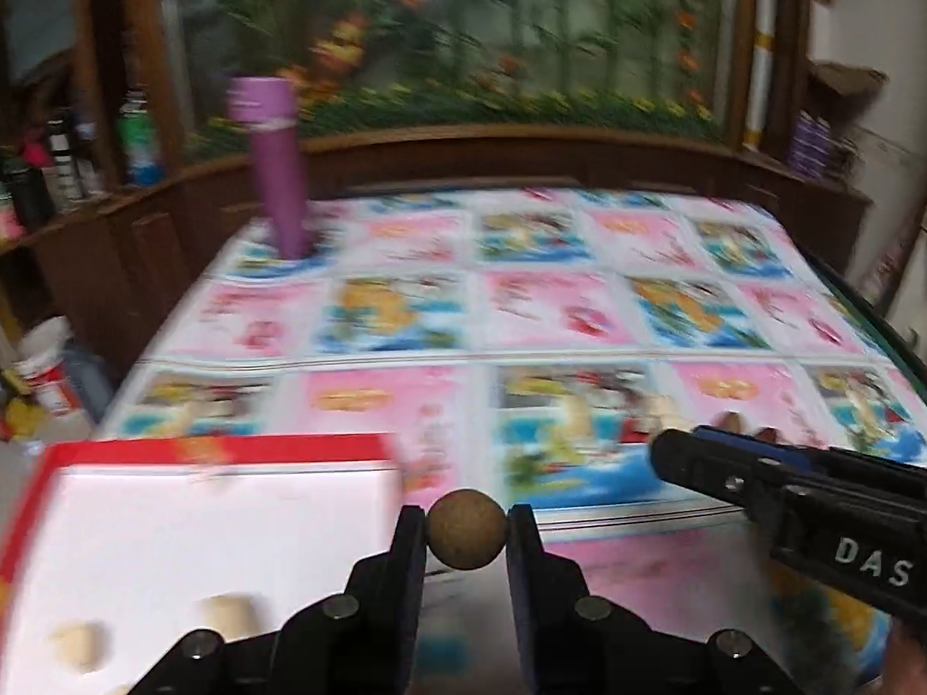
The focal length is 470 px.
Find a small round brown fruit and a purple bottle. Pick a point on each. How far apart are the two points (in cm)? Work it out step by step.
Small round brown fruit: pixel (467, 539), depth ≈ 10.7 cm
Purple bottle: pixel (275, 163), depth ≈ 42.5 cm
Gap across the image ≈ 35.7 cm
Depth gap = 42.5 − 10.7 = 31.8 cm
Distance = √(gap across the image² + depth gap²) = √(35.7² + 31.8²) = 47.8 cm
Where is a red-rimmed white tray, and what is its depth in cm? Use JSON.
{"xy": [180, 555], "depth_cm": 22.1}
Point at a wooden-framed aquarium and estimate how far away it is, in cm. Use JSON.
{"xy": [467, 20], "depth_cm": 96.7}
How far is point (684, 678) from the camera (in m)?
0.061
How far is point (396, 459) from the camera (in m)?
0.286
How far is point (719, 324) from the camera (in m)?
0.390
